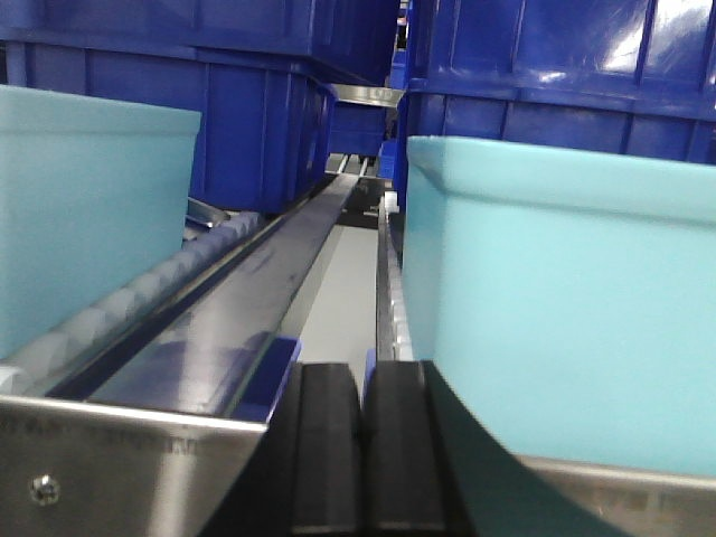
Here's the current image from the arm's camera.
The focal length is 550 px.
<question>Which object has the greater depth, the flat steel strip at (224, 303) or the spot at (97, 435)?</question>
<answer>flat steel strip at (224, 303)</answer>
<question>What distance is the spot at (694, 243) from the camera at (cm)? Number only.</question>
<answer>19.0</answer>
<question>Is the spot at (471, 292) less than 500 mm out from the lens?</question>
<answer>yep</answer>
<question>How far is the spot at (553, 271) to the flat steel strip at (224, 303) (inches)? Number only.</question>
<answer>7.8</answer>
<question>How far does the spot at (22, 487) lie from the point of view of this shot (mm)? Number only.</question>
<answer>193</answer>
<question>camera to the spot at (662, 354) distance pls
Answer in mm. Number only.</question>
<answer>207</answer>
